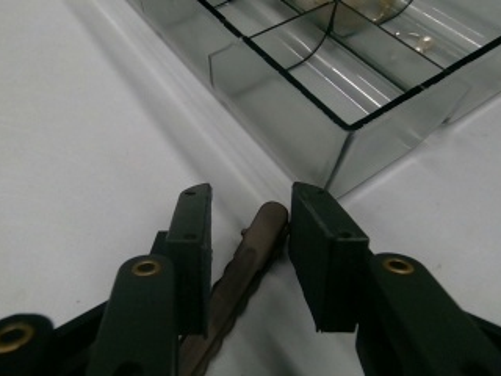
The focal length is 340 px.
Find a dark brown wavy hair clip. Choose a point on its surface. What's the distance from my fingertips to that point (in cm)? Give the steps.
Where the fingertips would meet: pixel (248, 207), depth ≈ 11.2 cm
Dark brown wavy hair clip: pixel (246, 271), depth ≈ 10.2 cm
Ahead = object depth − fingertip depth = 10.2 − 11.2 = -1.0 cm
Right of the fingertips ≈ -0.1 cm
Down from the fingertips ≈ 1.8 cm
Total distance = √(ahead² + right² + down²) = √((-1.0)² + (-0.1)² + 1.8²) = 2.1 cm
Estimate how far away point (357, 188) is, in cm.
12.0
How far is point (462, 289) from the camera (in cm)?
10.2
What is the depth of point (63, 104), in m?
0.144
